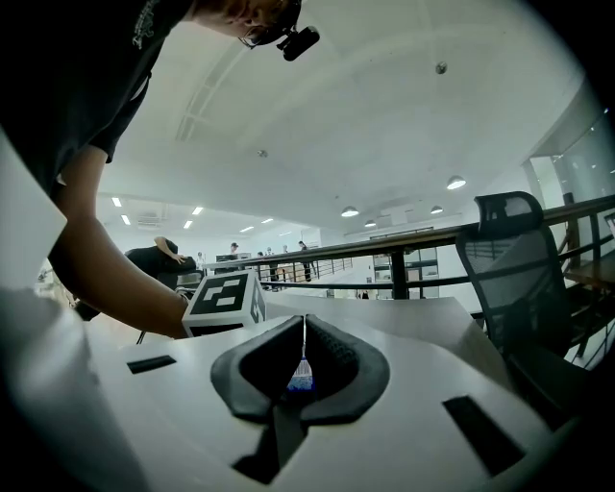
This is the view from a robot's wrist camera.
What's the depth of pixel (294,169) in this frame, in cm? 369.2 cm.
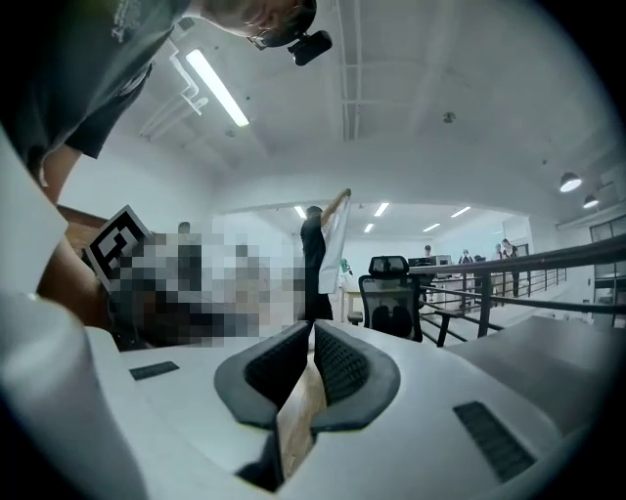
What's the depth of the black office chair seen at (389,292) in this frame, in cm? 110.5 cm.
